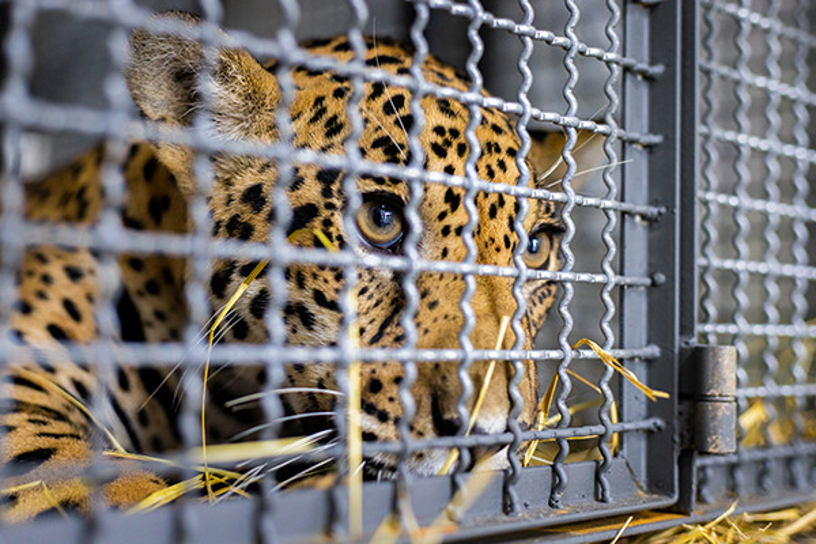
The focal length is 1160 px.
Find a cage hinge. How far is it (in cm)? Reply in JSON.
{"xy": [709, 399], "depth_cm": 64.6}
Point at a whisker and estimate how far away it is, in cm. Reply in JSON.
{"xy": [385, 87], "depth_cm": 69.0}
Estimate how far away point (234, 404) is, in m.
0.760
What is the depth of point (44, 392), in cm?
69.9
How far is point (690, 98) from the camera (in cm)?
65.8
